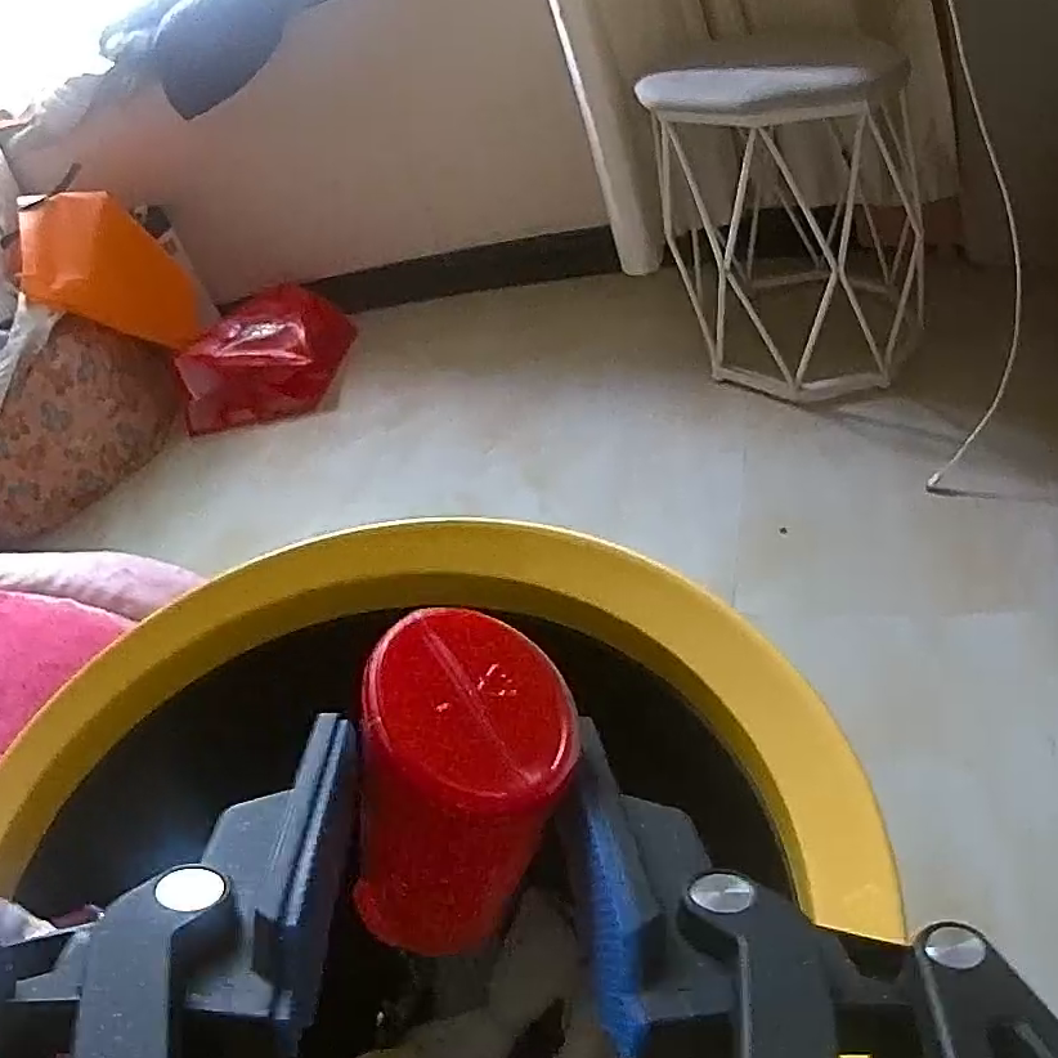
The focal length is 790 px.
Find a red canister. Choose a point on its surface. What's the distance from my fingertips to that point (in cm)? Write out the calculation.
Where the fingertips would meet: at (462, 764), depth: about 12.9 cm
Red canister: at (462, 784), depth: about 9.7 cm
Ahead = object depth - fingertip depth = 9.7 - 12.9 = -3.2 cm
Right of the fingertips: about 0.0 cm
Down from the fingertips: about -0.7 cm
Distance = sqrt(ahead^2 + right^2 + down^2) = sqrt((-3.2)^2 + 0.0^2 + (-0.7)^2) = 3.3 cm
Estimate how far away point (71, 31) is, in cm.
157.1
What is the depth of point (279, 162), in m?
1.391
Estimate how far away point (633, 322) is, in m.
1.251
